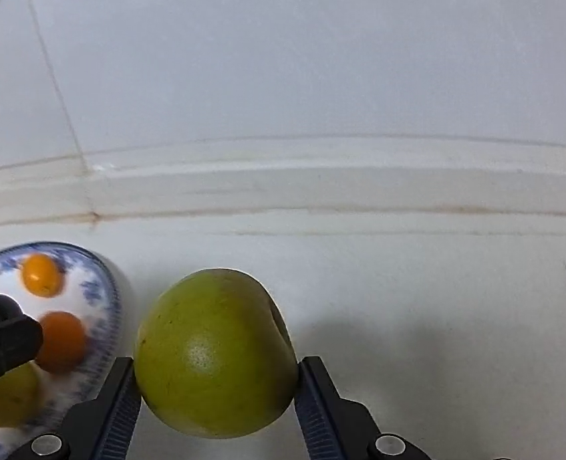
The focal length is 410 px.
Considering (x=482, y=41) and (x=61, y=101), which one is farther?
(x=61, y=101)

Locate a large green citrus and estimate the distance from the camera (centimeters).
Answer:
(215, 354), 9.6 centimeters

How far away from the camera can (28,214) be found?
0.38 m

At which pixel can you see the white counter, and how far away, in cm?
(512, 331), 24.2 cm

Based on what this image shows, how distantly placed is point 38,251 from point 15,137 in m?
0.12

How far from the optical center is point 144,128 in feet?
1.08

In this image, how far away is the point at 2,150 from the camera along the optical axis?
0.34m

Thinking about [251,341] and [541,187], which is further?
[541,187]

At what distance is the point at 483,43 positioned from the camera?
0.875 feet

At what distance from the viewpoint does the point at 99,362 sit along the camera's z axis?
225mm

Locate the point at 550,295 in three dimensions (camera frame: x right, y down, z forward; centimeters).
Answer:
(20.6, 4.4, 26.3)

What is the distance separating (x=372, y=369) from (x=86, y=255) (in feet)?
0.77

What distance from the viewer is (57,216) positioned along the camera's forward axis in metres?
0.38

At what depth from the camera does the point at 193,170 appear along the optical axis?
0.34 m

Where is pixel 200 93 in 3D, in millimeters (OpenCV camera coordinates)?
(-62, -109, 309)

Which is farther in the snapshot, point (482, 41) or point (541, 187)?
point (541, 187)

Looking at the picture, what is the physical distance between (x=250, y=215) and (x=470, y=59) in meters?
0.23

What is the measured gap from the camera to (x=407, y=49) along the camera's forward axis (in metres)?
0.28

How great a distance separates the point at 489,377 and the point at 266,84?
256 millimetres
